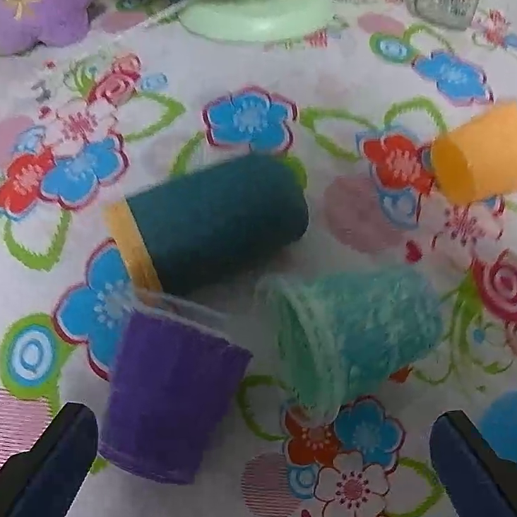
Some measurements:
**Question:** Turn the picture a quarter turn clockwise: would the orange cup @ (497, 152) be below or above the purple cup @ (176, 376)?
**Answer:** below

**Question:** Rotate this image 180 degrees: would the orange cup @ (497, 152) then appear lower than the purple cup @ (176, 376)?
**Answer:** yes

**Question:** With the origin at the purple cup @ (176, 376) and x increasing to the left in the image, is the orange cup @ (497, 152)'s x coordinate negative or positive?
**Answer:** negative

